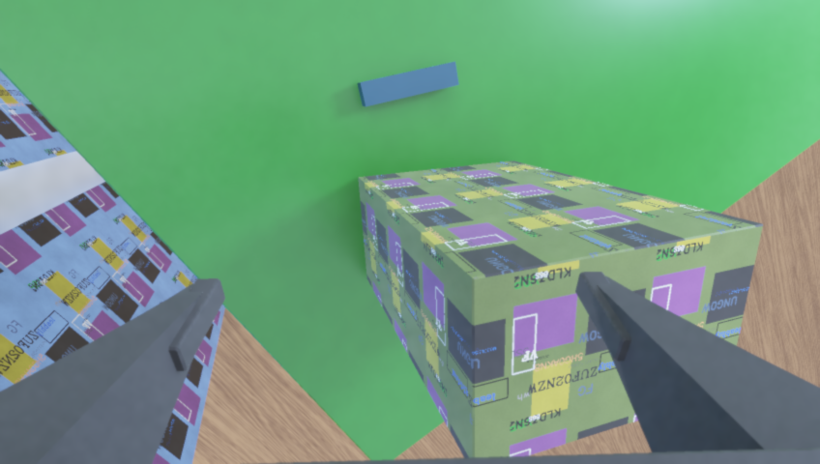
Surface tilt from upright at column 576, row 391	90°
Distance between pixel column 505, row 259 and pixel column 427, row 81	23 centimeters
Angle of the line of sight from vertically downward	24°
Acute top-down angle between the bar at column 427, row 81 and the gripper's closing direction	12°
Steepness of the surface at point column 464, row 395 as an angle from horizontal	90°
